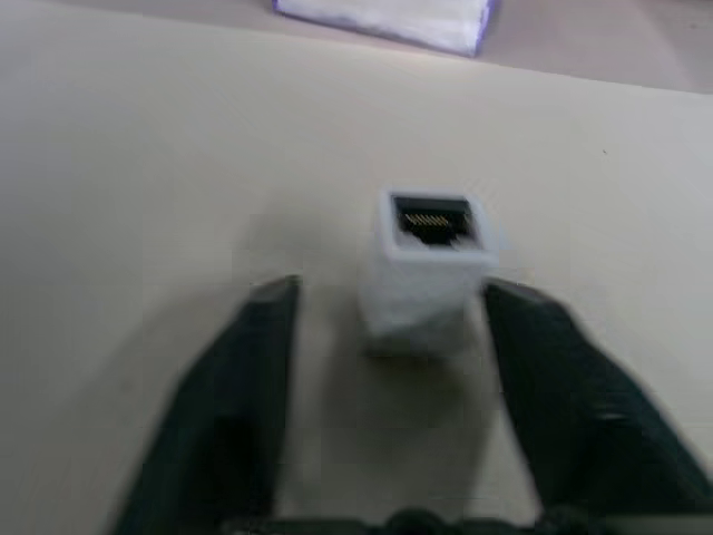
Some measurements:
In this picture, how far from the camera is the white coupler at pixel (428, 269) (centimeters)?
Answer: ~8.6 centimeters.
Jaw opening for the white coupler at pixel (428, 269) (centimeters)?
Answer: ~2.4 centimeters.
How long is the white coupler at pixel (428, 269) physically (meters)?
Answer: ~0.035 meters.
